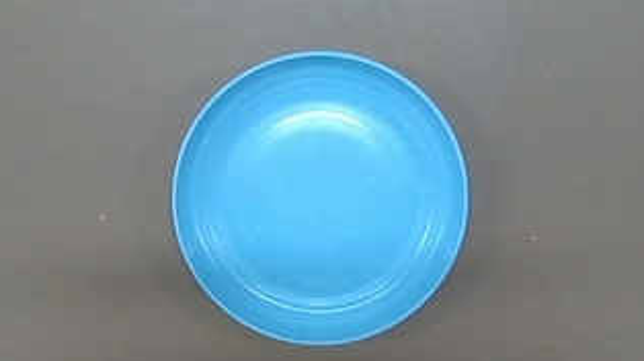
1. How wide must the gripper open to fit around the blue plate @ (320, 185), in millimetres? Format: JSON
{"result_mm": 194}
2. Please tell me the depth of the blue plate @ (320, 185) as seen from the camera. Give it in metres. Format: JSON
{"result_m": 0.544}
